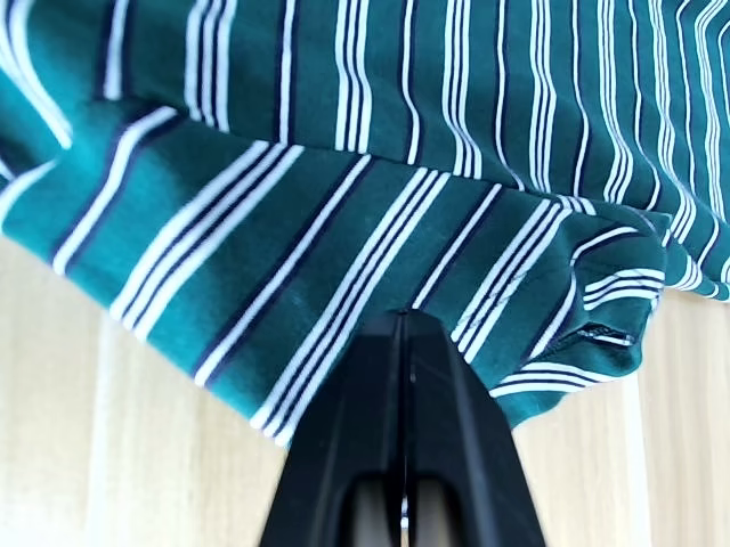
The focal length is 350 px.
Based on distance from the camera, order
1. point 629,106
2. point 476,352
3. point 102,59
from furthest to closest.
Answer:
1. point 629,106
2. point 476,352
3. point 102,59

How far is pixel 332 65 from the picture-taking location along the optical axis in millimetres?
108

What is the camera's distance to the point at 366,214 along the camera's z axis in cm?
10.8

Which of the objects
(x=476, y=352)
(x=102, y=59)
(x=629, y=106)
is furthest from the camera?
(x=629, y=106)

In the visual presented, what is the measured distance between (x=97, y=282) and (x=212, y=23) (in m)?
0.08

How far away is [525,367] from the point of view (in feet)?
0.40

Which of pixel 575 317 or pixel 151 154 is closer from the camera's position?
pixel 151 154

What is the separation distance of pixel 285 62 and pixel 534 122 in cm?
10.1

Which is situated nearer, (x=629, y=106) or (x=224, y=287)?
(x=224, y=287)

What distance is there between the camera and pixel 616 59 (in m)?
0.17

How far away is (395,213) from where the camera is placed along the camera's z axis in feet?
0.37

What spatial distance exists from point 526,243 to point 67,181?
0.14 meters

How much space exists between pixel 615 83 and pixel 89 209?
22.2 cm

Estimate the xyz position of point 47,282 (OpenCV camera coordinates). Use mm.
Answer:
(-80, -3, 85)

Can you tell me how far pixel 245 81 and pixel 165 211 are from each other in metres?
0.04

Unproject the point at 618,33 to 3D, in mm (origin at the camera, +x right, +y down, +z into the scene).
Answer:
(128, -135, 176)

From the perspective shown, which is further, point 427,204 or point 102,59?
point 427,204

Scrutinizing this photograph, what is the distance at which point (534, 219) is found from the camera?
0.13 metres

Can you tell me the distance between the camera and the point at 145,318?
89 millimetres

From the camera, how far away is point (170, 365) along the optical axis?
0.09m

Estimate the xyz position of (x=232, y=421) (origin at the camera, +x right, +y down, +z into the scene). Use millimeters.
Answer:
(-38, 35, 94)

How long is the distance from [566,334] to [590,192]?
68 millimetres

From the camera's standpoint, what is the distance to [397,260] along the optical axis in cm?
11.1
